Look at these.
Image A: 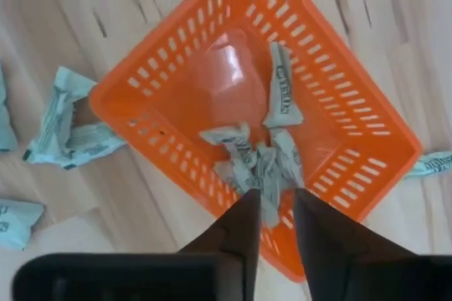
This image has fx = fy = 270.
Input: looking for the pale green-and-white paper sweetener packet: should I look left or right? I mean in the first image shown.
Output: left
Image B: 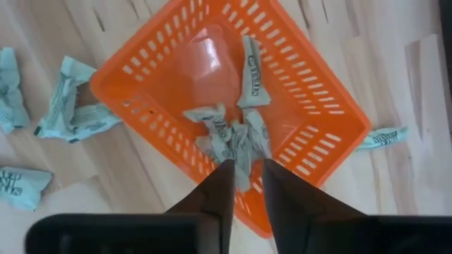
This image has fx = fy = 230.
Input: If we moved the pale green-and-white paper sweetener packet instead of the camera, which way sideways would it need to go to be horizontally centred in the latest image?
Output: right
